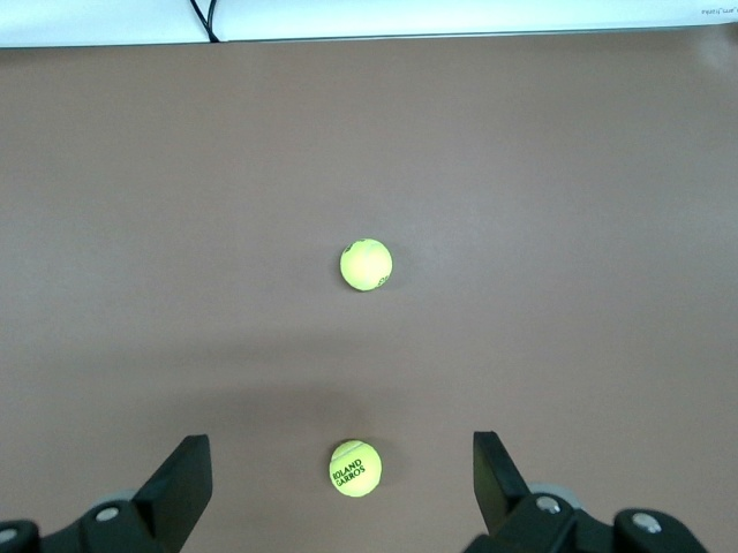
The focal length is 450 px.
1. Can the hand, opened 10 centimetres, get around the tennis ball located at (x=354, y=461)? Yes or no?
Yes
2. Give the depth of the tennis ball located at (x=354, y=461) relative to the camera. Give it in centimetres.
55.5 centimetres
